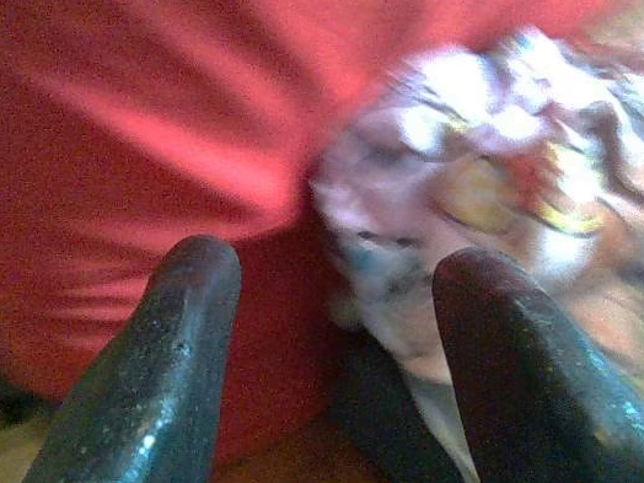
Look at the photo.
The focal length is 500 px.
Input: What's the as-the-crow-flies distance from the spot at [148, 365] to the spot at [561, 388] in cm? Roughly is fine. Number only.
Output: 5
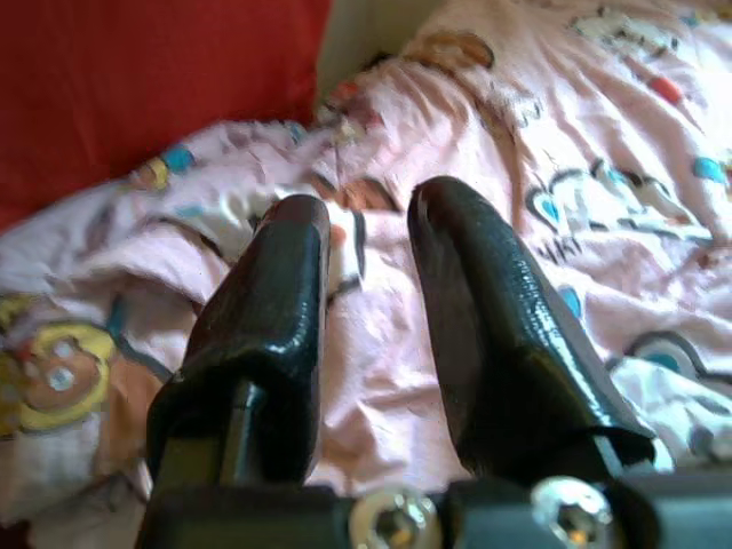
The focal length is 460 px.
Input: What's the as-the-crow-flies distance from the spot at [44, 229] to the spot at [434, 146] in cm? Roughly is fine. Number only.
Output: 46
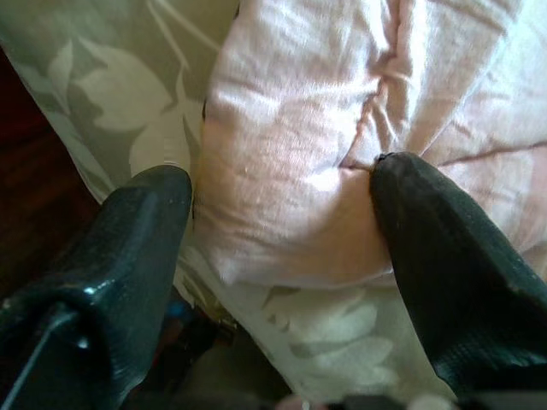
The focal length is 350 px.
Input: What's the as-the-crow-flies distance from the spot at [491, 167] to the spot at [447, 79] in cm? Roughly is fine. Number only.
Output: 3
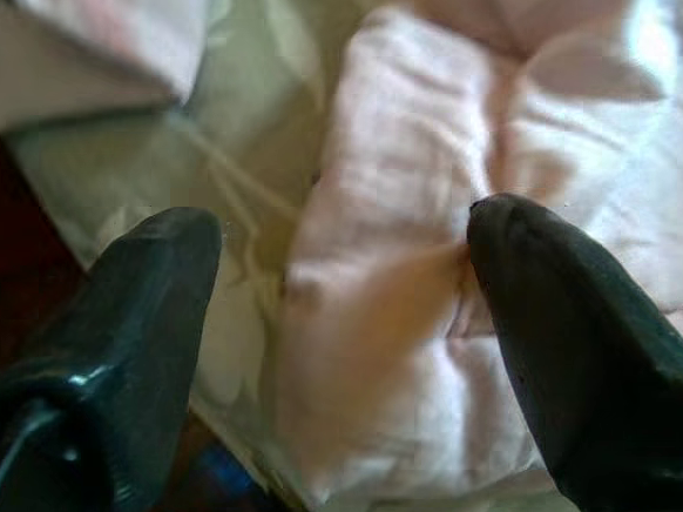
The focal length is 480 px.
Input: What's the as-the-crow-flies distance from the spot at [373, 51] to the spot at [349, 207] in cm? Roughly is fine. Number only.
Output: 4
